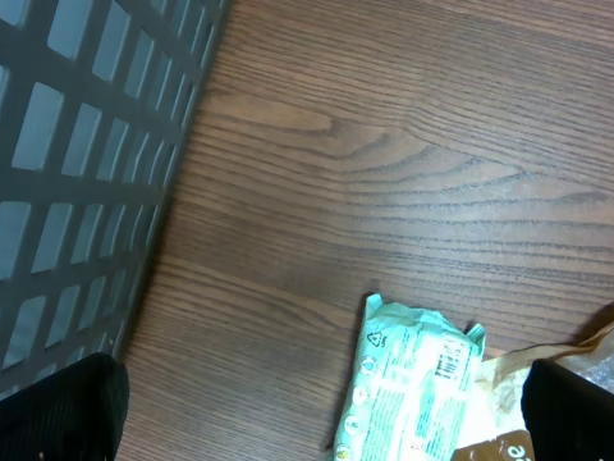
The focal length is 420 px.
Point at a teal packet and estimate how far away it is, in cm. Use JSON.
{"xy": [417, 359], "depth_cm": 25.7}
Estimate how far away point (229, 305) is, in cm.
28.9
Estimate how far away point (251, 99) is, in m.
0.28
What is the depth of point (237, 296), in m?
0.29
